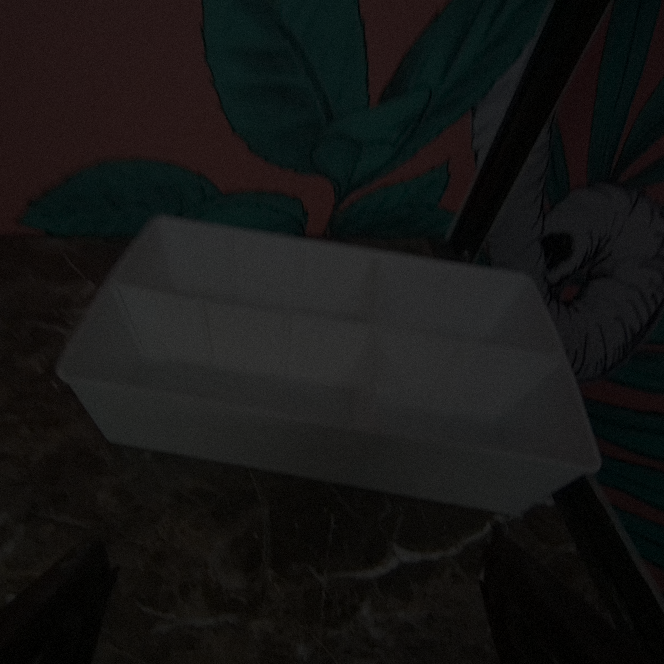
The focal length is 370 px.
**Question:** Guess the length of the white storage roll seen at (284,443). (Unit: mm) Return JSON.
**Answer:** {"answer_mm": 311}

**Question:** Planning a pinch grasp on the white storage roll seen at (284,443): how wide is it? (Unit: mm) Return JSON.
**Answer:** {"answer_mm": 174}

